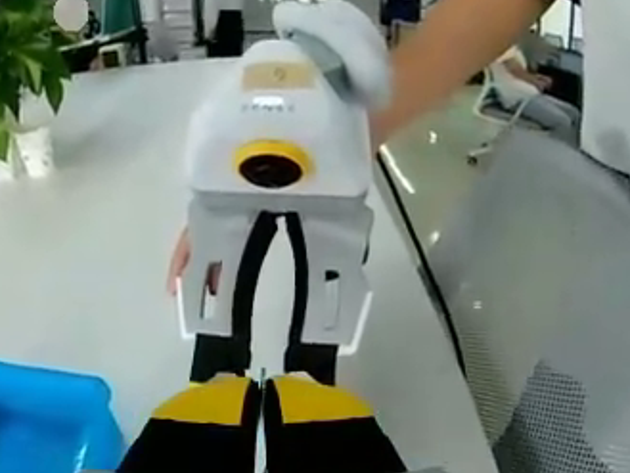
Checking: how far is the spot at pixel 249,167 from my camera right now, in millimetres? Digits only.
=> 139
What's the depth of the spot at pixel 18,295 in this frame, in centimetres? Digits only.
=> 30.9
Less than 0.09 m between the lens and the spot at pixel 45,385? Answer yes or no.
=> no
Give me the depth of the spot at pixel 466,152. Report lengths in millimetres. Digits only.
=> 2761
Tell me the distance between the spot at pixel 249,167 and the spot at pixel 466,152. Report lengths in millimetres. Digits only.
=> 2913
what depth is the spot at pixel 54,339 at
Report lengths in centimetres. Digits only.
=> 27.6
